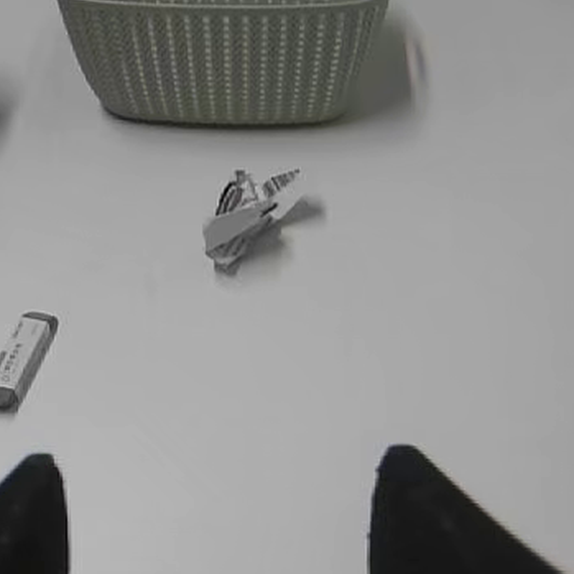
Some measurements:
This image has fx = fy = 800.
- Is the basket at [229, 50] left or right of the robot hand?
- right
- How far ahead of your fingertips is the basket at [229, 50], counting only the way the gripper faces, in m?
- 0.395 m
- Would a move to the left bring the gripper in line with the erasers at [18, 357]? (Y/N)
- Y
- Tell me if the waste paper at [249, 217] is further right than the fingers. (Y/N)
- Y
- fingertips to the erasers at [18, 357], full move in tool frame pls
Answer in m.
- left by 0.097 m, down by 0.097 m, forward by 0.265 m
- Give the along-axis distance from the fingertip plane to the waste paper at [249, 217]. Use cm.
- 32.3 cm
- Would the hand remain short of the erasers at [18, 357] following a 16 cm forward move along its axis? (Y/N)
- Y
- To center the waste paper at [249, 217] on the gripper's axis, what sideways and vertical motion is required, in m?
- right by 0.019 m, down by 0.043 m
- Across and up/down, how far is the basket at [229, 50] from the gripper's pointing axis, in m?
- right by 0.010 m, up by 0.036 m
